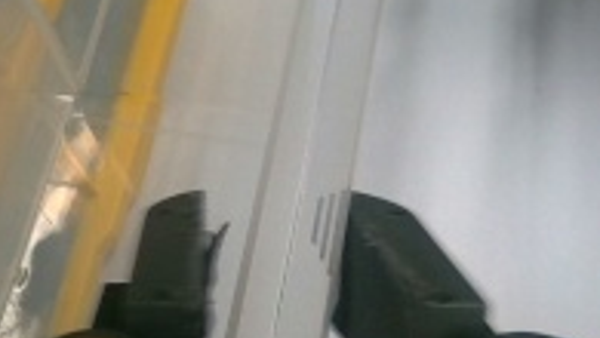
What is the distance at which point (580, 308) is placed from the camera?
28.4cm

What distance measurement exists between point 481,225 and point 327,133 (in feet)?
0.725

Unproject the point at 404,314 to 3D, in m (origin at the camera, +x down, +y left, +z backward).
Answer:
(0.017, -0.012, -0.077)

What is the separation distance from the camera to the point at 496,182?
0.308 meters

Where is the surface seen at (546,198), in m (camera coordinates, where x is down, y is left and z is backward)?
(0.013, -0.105, -0.305)

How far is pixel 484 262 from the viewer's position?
0.959ft

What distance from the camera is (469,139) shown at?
0.317m

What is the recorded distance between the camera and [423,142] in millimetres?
317

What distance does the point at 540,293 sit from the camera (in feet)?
0.941

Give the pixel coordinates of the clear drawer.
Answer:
(72, 145)

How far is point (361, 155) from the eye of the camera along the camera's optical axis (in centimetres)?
31.5

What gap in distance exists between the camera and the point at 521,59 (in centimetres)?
33.4

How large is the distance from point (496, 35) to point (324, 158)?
0.891 feet
